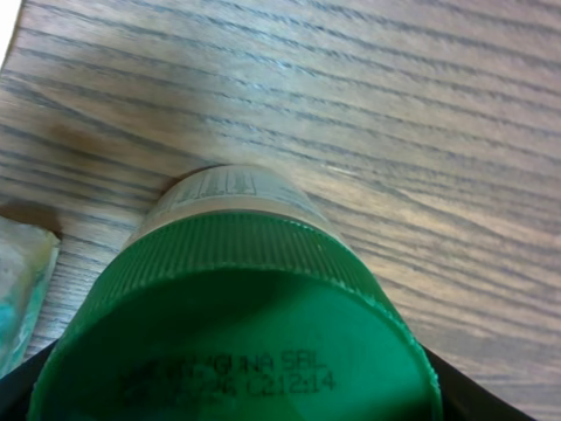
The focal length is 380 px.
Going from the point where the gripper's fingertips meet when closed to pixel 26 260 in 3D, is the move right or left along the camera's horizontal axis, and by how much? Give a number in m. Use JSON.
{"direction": "left", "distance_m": 0.061}

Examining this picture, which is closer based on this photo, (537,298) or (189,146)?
(189,146)

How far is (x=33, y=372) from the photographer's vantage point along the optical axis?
0.212ft

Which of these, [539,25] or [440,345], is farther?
[440,345]

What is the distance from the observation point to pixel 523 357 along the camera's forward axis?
0.196 m

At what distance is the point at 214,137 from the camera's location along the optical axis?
0.430ft

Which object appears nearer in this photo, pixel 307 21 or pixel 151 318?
pixel 151 318

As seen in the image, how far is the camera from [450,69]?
5.85 inches

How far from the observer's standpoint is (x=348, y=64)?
13.8 centimetres

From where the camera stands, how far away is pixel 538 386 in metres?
0.204

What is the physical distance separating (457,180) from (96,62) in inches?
5.63

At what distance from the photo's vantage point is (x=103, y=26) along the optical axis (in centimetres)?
11.4

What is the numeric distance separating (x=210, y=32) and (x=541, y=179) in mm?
151

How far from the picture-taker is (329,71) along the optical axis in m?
0.136

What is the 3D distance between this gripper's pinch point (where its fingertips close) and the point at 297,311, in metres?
0.045

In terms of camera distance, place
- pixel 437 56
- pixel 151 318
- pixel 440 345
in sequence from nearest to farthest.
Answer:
pixel 151 318 < pixel 437 56 < pixel 440 345

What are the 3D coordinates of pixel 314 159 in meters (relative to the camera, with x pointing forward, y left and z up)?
(0.143, -0.013, 0.019)

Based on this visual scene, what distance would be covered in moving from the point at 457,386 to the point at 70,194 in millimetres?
121

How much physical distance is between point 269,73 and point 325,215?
5.7cm

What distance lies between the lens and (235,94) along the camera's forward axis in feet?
0.424

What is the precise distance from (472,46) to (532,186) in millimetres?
67

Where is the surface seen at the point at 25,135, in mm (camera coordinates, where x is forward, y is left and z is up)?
(115, 82, 24)

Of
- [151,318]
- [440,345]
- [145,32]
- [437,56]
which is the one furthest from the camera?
[440,345]

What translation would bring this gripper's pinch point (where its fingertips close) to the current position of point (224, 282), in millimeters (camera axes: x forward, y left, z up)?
(-41, -1, 24)

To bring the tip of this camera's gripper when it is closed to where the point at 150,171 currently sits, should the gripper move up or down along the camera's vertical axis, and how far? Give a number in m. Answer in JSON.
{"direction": "up", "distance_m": 0.048}

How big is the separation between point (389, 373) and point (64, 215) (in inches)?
4.45

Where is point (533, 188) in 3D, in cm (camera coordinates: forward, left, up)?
(17.2, -10.9, 0.9)
